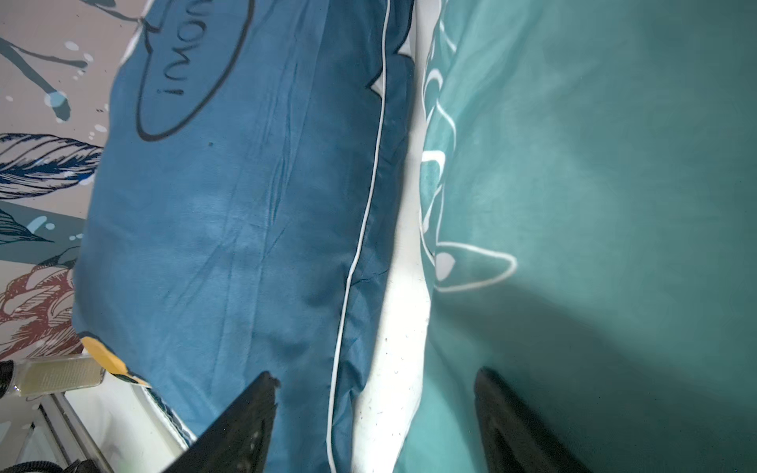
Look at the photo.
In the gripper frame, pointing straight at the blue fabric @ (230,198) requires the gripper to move up.
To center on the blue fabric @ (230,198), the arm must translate left.
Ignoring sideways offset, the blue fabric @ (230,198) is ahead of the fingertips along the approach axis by 4.2in.
